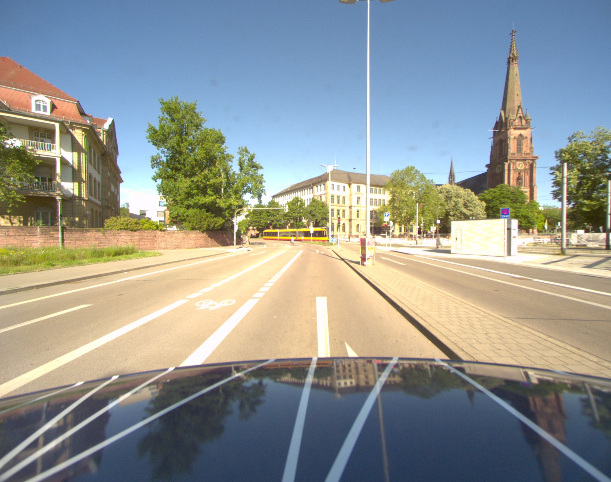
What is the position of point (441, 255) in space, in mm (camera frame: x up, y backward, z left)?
(-1151, -18993, -11164)

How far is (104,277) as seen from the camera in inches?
431

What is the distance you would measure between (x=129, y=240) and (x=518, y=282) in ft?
98.3

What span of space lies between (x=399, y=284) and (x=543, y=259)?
53.3 ft

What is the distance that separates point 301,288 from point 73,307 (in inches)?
235

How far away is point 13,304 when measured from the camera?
698cm

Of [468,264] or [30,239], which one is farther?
[30,239]

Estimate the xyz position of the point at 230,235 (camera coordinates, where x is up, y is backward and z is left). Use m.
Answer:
(0.94, -38.62, 11.91)

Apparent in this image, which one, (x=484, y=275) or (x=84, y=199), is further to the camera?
(x=84, y=199)

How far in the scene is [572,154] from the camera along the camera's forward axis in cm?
4001

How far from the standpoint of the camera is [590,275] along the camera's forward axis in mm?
9406

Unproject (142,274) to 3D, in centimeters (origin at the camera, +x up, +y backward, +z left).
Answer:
(-162, -1193, 786)

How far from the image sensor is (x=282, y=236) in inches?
2806

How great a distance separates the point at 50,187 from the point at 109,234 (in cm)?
1221

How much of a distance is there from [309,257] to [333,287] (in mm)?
10718

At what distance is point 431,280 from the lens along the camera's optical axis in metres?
8.44

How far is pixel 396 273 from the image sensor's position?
1002 cm

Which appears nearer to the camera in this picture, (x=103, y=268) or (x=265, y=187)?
(x=103, y=268)

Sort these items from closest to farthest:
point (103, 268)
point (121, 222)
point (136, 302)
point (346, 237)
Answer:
point (136, 302), point (103, 268), point (121, 222), point (346, 237)

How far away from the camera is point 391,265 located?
1268cm

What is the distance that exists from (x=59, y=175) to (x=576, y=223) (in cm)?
7653

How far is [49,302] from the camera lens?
6.99 m

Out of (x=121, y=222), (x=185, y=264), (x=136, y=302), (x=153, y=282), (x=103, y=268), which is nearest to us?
(x=136, y=302)
